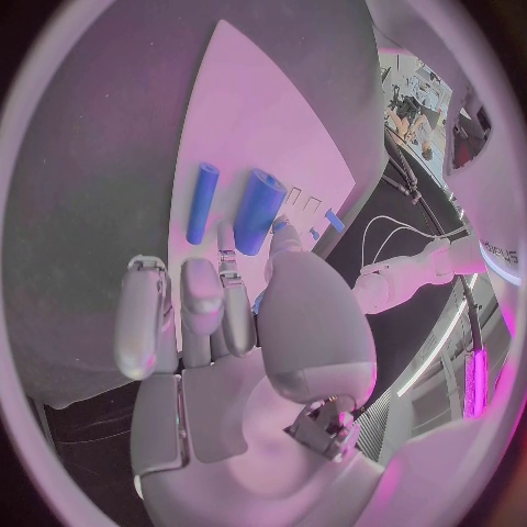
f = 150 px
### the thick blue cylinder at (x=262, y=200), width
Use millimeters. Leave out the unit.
30

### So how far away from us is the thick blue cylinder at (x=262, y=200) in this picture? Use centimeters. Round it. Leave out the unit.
11

